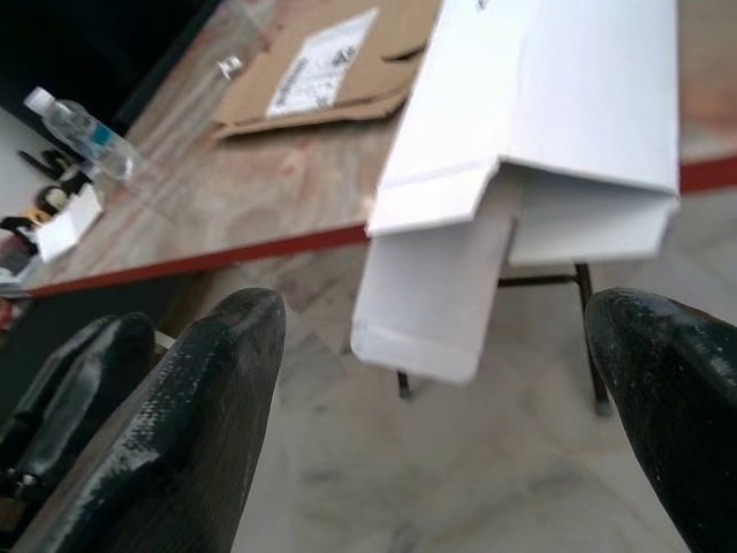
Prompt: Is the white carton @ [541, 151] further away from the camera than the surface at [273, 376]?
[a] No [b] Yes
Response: [b] Yes

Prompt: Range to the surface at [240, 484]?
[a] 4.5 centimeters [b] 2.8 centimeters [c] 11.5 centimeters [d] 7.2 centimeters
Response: [d] 7.2 centimeters

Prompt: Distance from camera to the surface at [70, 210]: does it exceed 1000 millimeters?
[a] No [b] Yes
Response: [a] No

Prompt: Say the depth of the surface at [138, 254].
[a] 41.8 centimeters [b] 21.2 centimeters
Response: [a] 41.8 centimeters

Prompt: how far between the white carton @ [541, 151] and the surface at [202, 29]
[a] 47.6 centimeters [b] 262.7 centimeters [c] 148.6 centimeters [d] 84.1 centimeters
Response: [d] 84.1 centimeters

